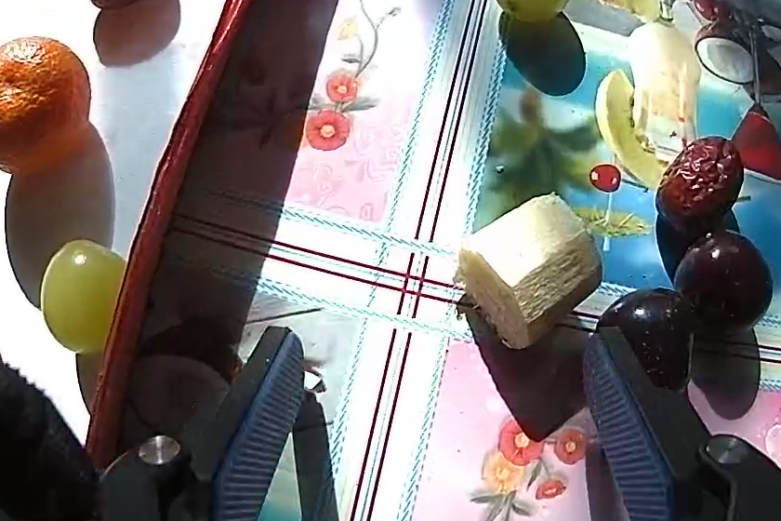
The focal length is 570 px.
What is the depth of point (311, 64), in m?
0.16
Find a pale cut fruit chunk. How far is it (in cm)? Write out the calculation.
Position in the image: (530, 266)
Opposite edges: (495, 221), (567, 313)
Apparent size = √((567 - 495)² + (313 - 221)²) = 117 px
Actual size ≈ 2.6 cm
Distance = focal length · actual size / apparent size = 570 · 2.6 / 117 = 12.7 cm
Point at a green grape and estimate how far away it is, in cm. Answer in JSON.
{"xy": [80, 283], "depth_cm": 10.6}
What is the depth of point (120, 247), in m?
0.13
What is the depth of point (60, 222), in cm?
12.8
